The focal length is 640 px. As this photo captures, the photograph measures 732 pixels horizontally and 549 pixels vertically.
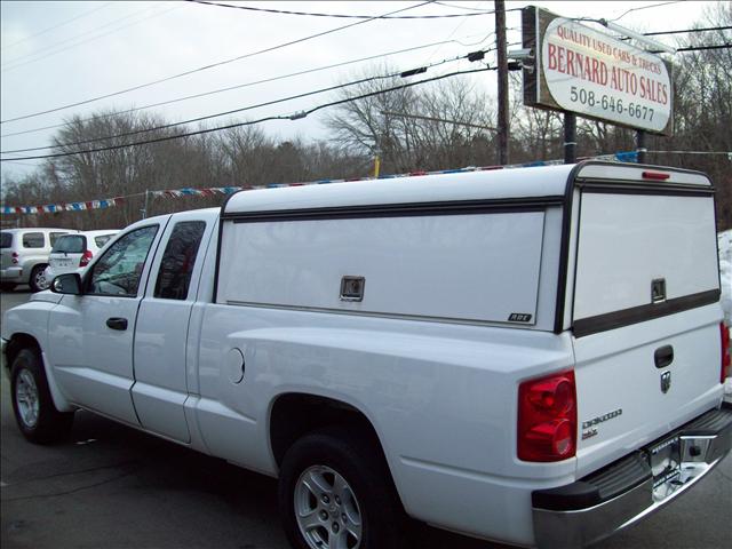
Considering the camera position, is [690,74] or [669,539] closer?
[669,539]

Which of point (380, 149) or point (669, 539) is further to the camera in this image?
point (380, 149)

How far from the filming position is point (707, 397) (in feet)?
11.4

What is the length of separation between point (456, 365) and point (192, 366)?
185 centimetres

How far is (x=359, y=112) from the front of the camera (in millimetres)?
42562

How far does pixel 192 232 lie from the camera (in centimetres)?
409

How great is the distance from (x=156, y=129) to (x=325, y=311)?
74.6ft

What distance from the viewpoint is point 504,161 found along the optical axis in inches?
619

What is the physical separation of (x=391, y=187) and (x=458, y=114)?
114 ft

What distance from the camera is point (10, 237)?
18688mm

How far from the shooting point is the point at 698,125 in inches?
920

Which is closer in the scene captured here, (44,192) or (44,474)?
(44,474)

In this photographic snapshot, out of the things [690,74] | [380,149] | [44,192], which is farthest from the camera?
[380,149]

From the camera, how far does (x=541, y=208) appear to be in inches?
99.0

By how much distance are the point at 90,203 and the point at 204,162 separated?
14.6ft

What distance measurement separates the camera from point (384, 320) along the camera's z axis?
2902 millimetres

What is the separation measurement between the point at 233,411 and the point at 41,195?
117 feet

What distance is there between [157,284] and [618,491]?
301 cm

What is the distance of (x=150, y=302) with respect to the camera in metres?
4.15

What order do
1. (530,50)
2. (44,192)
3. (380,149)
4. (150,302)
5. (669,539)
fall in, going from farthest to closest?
(380,149) → (44,192) → (530,50) → (150,302) → (669,539)

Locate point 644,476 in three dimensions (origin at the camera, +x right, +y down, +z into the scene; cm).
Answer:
(118, 85, 269)

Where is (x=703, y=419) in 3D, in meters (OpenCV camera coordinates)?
(1.81, 0.77, 3.41)

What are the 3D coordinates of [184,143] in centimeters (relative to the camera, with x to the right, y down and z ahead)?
(-711, -514, 2505)
